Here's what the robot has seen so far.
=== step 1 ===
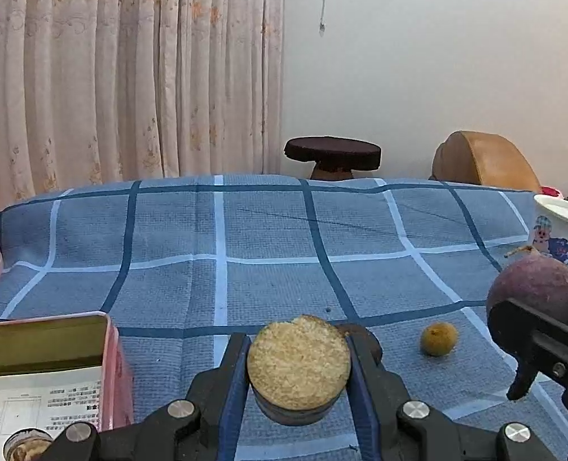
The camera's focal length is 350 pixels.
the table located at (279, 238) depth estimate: 0.372 m.
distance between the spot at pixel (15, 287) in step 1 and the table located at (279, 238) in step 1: 0.293 m.
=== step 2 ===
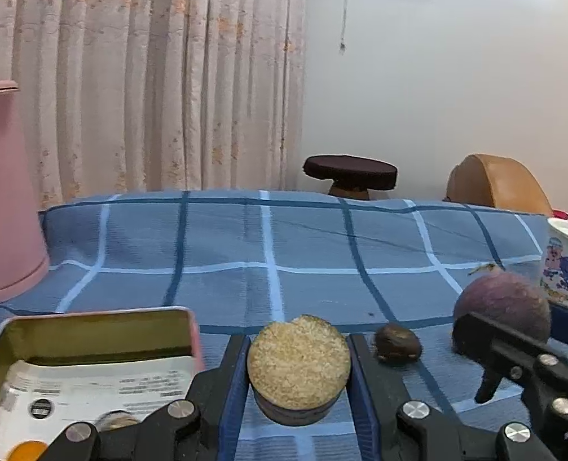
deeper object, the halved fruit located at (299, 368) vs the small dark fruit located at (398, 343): The small dark fruit.
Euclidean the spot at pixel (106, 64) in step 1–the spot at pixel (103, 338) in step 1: 1.238 m.
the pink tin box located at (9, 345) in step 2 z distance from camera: 0.180 m.
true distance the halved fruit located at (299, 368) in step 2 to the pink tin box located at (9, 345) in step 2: 0.221 m.
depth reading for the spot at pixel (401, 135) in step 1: 2.378 m.
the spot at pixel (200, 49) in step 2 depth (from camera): 1.392 m.
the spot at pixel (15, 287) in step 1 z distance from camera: 0.275 m.
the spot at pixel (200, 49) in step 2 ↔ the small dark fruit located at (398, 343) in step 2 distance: 1.541 m.
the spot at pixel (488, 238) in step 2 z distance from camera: 0.435 m.
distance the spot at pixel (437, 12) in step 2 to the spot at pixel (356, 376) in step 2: 2.725 m.
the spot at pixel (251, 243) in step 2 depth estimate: 0.407 m.
